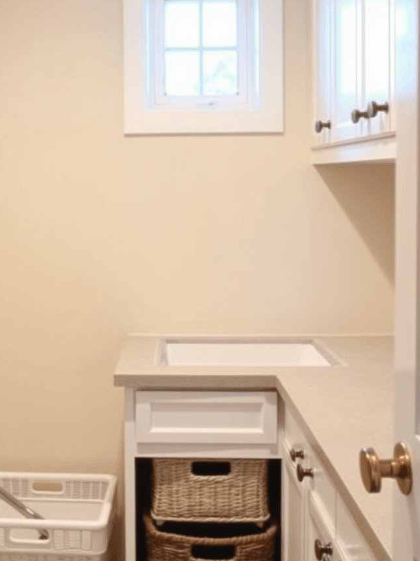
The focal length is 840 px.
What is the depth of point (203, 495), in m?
2.418
